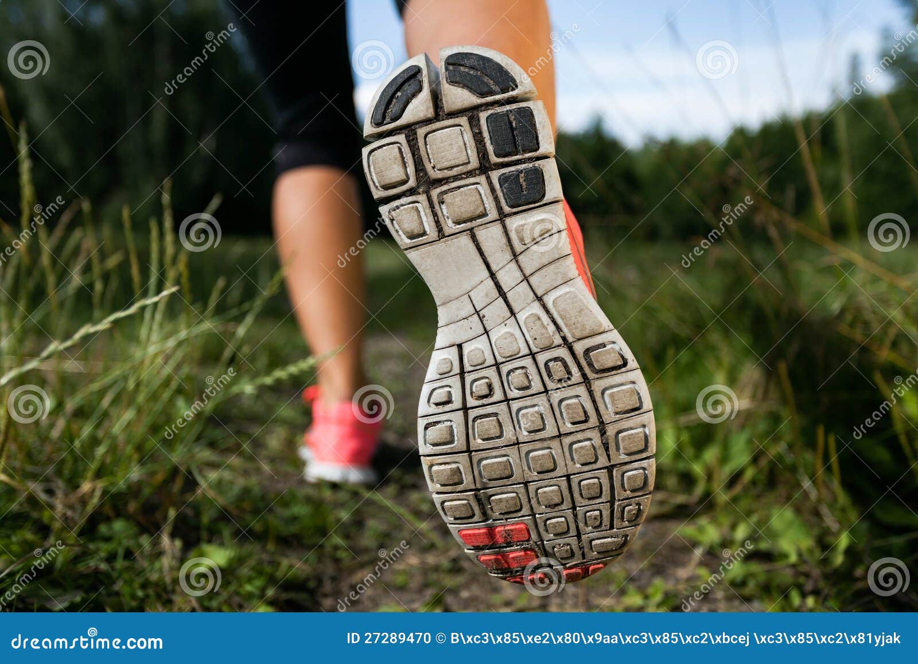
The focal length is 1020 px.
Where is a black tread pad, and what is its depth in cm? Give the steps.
Location: (478, 74)
Opposite edges: (444, 63), (517, 86)
Size in pixels = √((517 - 444)² + (86 - 63)²) = 77 px
Real size ≈ 4.2 cm
Depth = focal length × real size / size in pixels = 1020 × 4.2 / 77 = 55.6 cm
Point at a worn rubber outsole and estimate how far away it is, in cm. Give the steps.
Location: (507, 325)
Opposite edges: (440, 53), (576, 578)
Size in pixels = √((576 - 440)² + (578 - 53)²) = 542 px
Real size ≈ 30.1 cm
Depth = focal length × real size / size in pixels = 1020 × 30.1 / 542 = 56.6 cm
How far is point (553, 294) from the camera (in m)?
0.565
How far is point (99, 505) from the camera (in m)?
0.723
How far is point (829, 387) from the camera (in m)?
0.794
